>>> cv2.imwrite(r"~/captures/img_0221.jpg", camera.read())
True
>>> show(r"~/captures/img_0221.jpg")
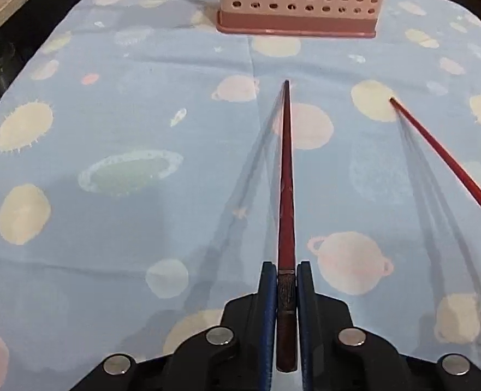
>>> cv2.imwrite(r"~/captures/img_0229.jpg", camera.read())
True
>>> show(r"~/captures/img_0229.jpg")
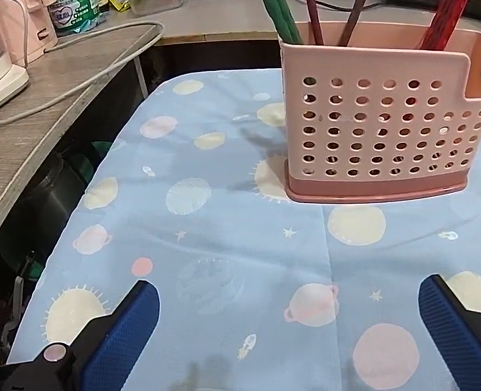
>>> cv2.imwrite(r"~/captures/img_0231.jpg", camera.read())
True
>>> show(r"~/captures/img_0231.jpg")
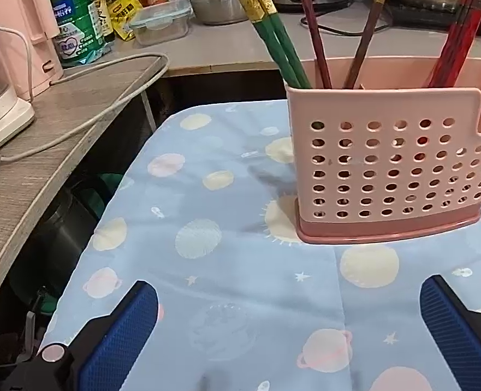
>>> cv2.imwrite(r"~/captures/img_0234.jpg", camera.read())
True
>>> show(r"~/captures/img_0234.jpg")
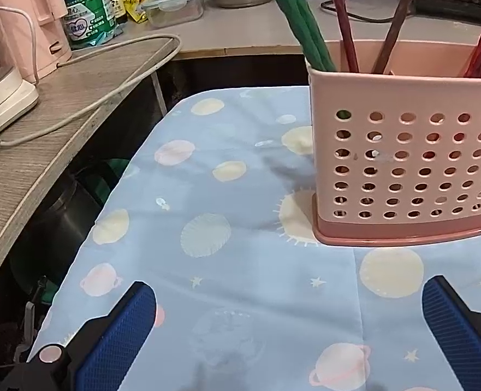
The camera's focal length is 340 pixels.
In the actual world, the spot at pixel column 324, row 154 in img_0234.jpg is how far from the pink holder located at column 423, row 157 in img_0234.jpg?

6.5 cm

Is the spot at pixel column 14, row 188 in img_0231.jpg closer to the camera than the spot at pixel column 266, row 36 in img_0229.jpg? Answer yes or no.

Yes

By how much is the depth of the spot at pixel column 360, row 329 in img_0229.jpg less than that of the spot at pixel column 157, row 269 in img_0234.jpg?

6.4 cm

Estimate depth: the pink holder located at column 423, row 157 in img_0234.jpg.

19.0 cm

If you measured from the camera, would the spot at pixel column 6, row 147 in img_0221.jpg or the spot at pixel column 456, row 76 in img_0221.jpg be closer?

The spot at pixel column 6, row 147 in img_0221.jpg

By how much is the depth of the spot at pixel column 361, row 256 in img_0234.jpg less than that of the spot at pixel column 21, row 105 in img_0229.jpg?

14.5 cm

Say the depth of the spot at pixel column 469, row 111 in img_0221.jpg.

27.3 cm

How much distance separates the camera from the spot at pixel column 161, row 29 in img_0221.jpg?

33.4 cm

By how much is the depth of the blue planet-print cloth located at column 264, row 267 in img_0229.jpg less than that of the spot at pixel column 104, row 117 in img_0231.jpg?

15.5 cm

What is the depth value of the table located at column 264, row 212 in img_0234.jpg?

30.0 cm

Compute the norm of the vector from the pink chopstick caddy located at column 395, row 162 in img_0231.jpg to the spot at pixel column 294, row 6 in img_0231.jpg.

66.2 cm

